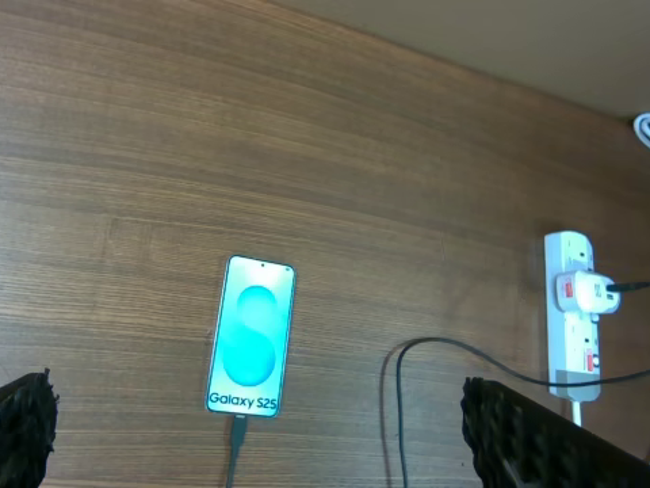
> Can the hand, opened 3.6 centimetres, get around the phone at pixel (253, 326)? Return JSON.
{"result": false}
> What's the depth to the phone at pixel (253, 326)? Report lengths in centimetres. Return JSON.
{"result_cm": 42.3}
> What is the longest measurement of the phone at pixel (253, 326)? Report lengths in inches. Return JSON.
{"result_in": 5.7}
